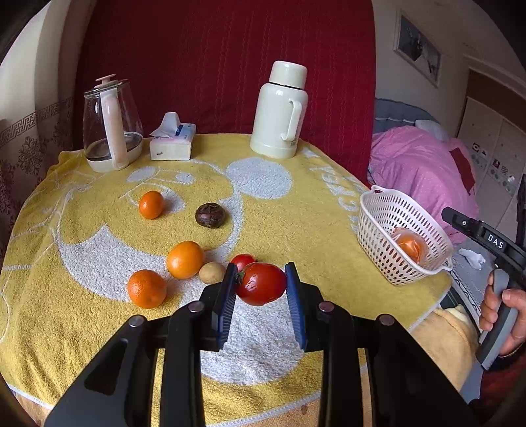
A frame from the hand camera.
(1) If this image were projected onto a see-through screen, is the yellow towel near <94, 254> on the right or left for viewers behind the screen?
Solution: right
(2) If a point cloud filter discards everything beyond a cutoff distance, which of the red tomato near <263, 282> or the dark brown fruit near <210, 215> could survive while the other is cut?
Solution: the red tomato
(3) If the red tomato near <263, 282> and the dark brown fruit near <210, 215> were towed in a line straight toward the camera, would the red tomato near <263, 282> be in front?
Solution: yes
